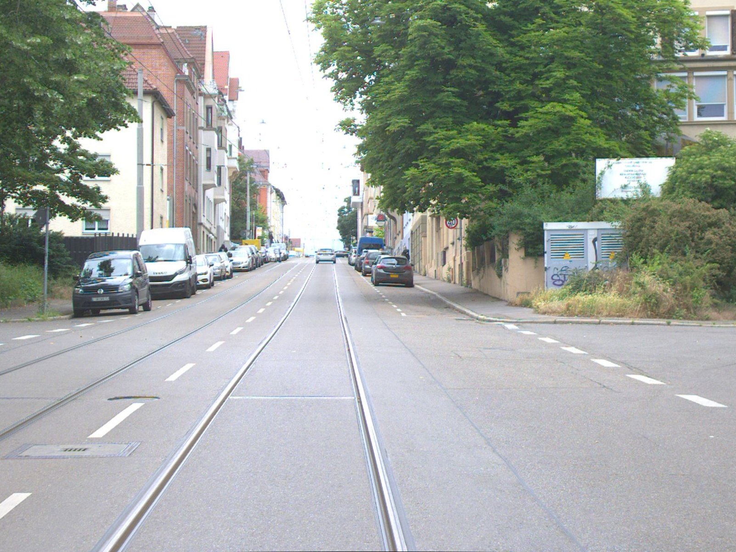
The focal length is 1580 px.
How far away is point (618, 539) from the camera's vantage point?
29.0 ft

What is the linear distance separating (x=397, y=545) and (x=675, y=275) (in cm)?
3368

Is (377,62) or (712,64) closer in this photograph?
(377,62)

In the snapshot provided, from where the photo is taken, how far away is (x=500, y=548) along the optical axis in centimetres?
831

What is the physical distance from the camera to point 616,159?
160ft

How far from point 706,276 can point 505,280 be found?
43.8ft

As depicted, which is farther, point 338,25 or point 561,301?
point 338,25

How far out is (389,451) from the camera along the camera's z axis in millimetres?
12159

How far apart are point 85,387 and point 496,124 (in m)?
33.9

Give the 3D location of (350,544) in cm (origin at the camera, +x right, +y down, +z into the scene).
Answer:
(-9, 142, 836)

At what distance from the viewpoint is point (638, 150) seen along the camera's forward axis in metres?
53.3

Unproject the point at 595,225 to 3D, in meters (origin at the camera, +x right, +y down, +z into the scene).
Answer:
(6.67, -1.47, 46.23)

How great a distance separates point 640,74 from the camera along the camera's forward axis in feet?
170

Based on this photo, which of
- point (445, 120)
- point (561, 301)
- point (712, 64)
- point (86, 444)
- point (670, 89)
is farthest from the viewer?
point (712, 64)

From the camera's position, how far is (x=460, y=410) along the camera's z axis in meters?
15.9

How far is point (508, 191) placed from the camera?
170 ft

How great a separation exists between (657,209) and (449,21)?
33.7ft

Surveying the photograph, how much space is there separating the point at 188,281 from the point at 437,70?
490 inches

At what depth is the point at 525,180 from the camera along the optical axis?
5314 centimetres

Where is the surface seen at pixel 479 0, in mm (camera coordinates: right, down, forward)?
(3634, -8953, 51597)

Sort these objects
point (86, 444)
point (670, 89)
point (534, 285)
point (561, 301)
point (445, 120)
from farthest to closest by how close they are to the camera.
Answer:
1. point (670, 89)
2. point (445, 120)
3. point (534, 285)
4. point (561, 301)
5. point (86, 444)

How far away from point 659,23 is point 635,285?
1415 centimetres

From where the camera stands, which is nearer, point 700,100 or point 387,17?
point 387,17
